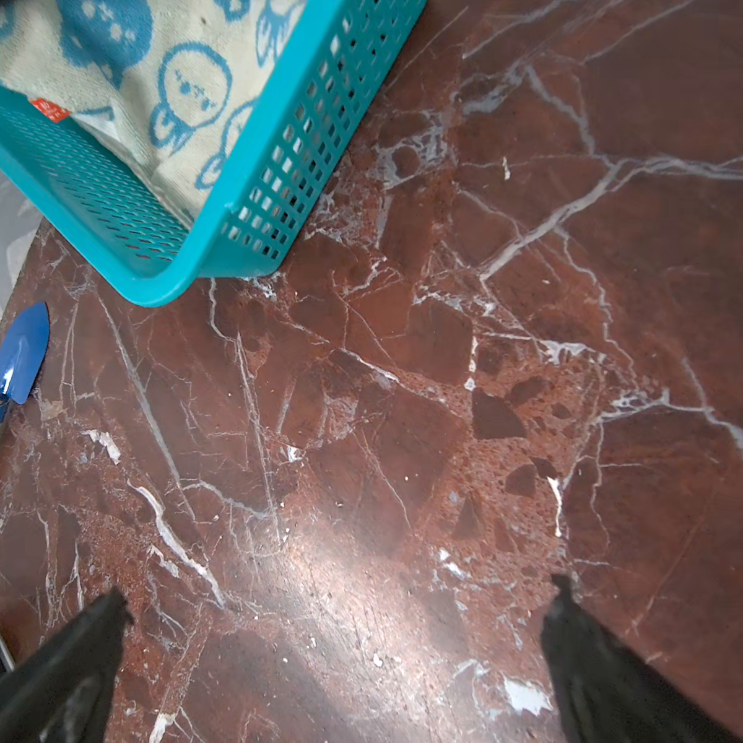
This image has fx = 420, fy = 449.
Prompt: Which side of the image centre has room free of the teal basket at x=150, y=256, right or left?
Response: right

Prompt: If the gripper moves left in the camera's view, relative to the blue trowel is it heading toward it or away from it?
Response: toward it

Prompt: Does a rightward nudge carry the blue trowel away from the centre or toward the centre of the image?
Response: toward the centre

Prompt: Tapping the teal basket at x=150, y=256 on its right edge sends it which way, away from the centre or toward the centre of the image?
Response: away from the centre

